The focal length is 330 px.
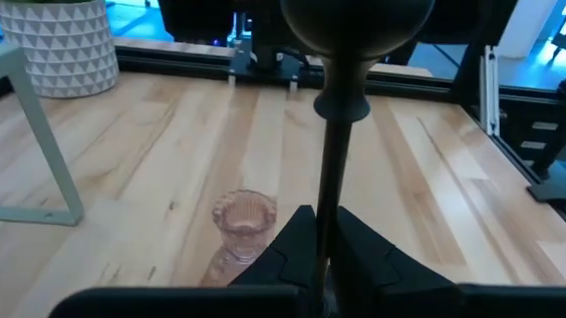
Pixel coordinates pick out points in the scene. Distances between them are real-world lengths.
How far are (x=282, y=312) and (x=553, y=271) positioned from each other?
14.48 inches

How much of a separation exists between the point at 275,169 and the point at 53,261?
0.23m

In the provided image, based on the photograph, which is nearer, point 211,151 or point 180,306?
point 180,306

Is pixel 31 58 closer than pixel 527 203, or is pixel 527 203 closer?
pixel 527 203

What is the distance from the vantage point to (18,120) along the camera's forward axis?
0.43 metres

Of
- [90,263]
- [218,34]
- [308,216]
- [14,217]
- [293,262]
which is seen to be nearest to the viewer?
[293,262]

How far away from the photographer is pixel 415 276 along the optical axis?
60mm

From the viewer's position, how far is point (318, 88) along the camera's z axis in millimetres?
596

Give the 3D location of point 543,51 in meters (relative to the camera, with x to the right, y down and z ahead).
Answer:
(2.993, -1.234, 3.630)

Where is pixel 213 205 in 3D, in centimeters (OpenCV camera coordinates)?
(-7.0, 4.7, 33.0)

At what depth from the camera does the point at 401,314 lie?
0.159ft

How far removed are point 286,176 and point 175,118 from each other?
0.20 metres

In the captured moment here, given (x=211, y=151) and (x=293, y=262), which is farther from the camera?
(x=211, y=151)

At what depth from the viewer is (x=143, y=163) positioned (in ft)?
1.24

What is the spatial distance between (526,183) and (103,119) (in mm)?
564

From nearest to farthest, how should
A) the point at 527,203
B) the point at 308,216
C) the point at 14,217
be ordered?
the point at 308,216, the point at 14,217, the point at 527,203

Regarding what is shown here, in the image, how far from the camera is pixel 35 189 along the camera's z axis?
1.081 ft

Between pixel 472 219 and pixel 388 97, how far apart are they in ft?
1.02

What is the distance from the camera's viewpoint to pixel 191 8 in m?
0.18

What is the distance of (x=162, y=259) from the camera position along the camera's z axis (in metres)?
0.27

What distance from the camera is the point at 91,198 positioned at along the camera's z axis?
32.4cm

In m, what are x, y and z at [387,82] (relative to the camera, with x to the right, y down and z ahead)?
(0.198, -0.144, 0.609)

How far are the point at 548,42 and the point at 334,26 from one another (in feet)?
15.74
